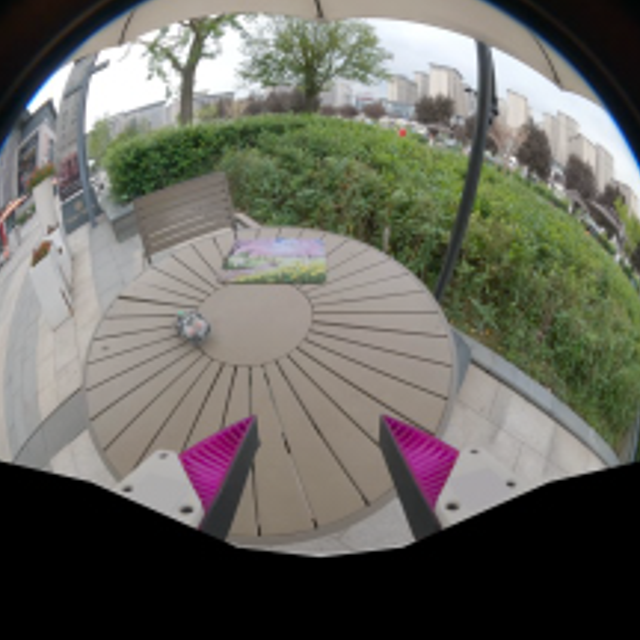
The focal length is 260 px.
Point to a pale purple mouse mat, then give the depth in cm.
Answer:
(277, 256), 67.5 cm
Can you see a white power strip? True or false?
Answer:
False
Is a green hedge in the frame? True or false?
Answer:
True
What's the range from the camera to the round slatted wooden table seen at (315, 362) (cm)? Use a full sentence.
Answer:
Measured from the camera, the round slatted wooden table seen at (315, 362) is 44.6 cm away.
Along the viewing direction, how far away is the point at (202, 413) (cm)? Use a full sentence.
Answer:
Seen from the camera, the point at (202, 413) lies at a depth of 36.2 cm.
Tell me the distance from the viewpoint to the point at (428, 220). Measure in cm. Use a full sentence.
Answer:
Measured from the camera, the point at (428, 220) is 155.5 cm away.
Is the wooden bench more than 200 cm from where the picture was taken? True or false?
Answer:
False
